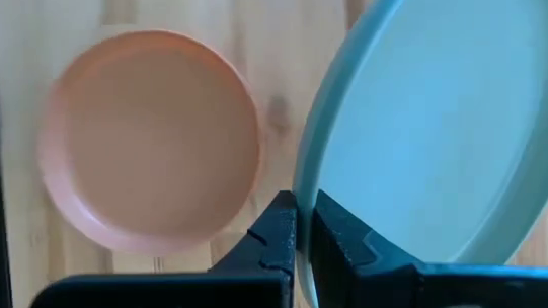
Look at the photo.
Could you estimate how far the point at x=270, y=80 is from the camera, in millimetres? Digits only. 286
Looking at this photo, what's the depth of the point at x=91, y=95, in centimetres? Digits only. 28.4
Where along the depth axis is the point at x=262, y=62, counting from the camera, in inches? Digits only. 11.2
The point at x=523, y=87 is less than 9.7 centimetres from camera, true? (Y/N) N
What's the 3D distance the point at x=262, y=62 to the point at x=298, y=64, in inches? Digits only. 1.2
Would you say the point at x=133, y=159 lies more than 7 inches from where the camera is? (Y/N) Y
